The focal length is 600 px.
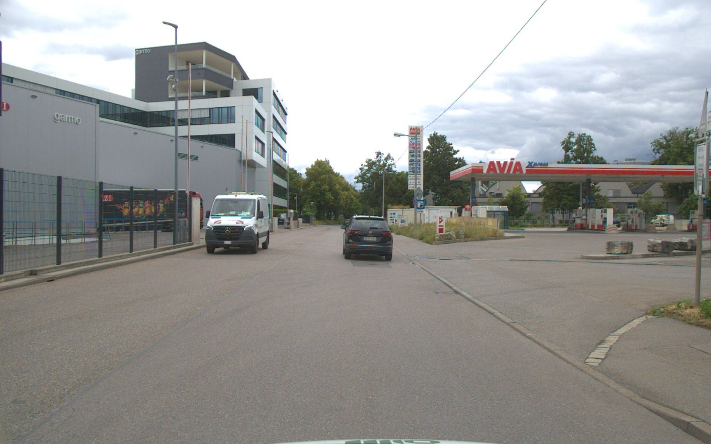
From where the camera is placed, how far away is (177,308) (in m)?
9.83

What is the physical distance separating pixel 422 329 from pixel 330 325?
1.36 meters

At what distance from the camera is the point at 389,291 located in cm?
1303

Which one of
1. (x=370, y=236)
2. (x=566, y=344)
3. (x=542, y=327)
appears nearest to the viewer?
(x=566, y=344)

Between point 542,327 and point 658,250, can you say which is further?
point 658,250

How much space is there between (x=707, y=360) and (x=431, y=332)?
11.1 ft

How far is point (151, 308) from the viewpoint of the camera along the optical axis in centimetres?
988

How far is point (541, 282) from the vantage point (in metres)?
14.8

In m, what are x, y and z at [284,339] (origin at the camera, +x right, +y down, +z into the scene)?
(-0.98, 1.47, 7.63)

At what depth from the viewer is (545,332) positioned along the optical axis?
8527 millimetres

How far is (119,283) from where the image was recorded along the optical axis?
513 inches

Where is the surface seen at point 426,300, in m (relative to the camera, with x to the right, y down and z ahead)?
(1.31, 1.55, 11.91)

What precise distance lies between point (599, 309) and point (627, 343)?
2.89 meters

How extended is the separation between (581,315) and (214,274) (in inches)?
363

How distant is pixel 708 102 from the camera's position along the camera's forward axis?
10013 mm

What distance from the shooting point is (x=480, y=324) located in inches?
362

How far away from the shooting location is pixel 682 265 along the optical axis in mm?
20216

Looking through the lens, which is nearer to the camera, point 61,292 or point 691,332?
point 691,332

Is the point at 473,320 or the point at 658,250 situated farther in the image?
the point at 658,250

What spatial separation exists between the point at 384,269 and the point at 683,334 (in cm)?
1109

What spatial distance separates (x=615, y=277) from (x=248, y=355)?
1162 cm

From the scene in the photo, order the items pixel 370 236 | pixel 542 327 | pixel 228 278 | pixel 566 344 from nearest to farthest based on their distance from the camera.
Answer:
1. pixel 566 344
2. pixel 542 327
3. pixel 228 278
4. pixel 370 236

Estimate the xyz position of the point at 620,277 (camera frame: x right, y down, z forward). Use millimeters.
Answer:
(6615, 1449, 15278)
